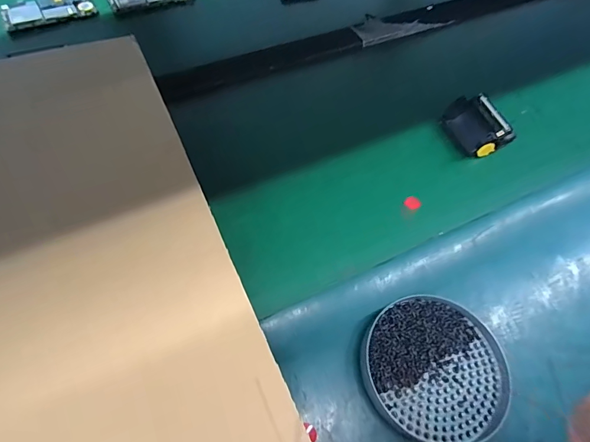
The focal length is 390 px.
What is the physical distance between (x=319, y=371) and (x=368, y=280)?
0.096 m

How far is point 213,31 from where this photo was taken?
635 millimetres

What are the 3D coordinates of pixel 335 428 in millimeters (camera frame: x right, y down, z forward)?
(31, 162, 305)

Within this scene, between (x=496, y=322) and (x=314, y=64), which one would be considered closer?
(x=496, y=322)

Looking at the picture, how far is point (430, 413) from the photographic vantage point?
0.310 metres

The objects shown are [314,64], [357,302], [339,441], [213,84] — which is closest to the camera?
[339,441]

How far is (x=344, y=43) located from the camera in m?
0.565

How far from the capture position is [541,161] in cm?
48.2

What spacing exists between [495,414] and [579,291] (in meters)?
0.161

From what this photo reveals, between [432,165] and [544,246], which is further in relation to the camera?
[432,165]

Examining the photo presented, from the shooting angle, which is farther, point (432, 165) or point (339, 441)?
point (432, 165)

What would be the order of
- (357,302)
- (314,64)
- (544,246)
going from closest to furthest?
(357,302)
(544,246)
(314,64)

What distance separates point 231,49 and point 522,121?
1.509ft

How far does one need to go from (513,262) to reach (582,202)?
0.125 meters

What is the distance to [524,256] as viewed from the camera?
1.328 feet

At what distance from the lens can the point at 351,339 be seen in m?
0.336

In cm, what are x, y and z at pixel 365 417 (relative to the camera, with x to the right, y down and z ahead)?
(5.5, 15.7, 31.3)

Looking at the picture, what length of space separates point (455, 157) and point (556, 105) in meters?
0.158

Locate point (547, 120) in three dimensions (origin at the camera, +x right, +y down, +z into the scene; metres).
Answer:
(0.306, -0.123, 0.499)

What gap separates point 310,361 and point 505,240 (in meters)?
0.237

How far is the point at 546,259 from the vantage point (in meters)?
0.407

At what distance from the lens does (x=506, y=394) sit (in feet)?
1.060

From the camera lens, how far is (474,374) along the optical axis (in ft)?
1.082
